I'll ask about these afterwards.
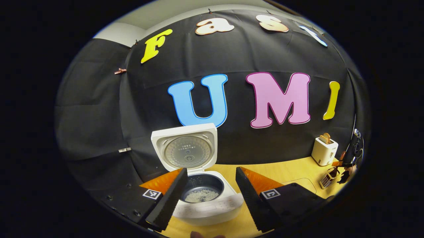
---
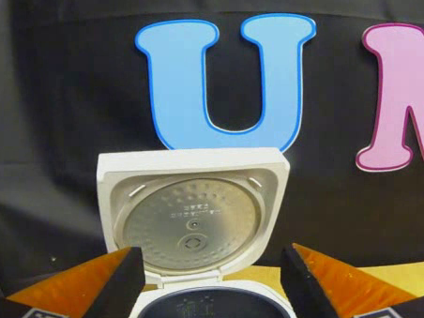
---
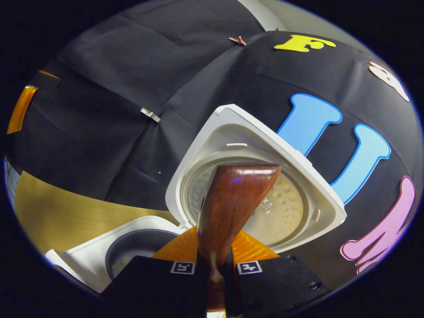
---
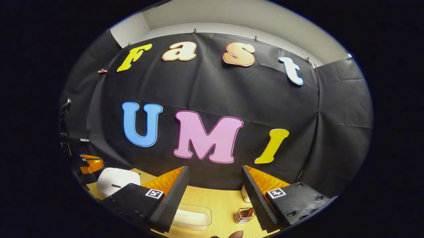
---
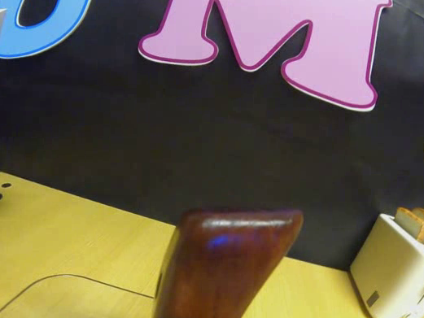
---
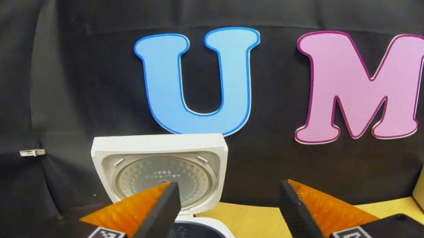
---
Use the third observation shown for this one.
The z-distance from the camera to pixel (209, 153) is 17 centimetres.
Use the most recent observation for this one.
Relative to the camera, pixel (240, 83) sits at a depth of 50 centimetres.
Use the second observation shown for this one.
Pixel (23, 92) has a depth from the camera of 63 centimetres.
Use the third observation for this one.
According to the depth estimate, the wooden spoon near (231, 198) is 7 centimetres from the camera.
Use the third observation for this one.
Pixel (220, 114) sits 14 centimetres from the camera.
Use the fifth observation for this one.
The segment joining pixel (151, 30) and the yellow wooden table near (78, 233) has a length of 40 centimetres.
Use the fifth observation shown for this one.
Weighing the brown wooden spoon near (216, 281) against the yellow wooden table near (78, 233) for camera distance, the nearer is the brown wooden spoon.
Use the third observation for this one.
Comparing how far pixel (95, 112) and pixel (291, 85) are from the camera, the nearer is pixel (291, 85).
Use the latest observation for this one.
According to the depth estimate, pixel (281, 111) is 51 centimetres from the camera.
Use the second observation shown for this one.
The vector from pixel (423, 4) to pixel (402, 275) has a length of 69 centimetres.
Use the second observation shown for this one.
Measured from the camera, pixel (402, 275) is 59 centimetres away.
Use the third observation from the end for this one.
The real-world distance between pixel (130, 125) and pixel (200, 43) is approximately 79 centimetres.
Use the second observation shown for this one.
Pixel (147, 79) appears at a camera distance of 55 centimetres.
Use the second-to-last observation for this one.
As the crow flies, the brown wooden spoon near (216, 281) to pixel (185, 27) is 38 centimetres.
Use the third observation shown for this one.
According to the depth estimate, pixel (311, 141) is 29 centimetres from the camera.
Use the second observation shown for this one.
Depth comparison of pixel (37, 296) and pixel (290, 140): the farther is pixel (290, 140).
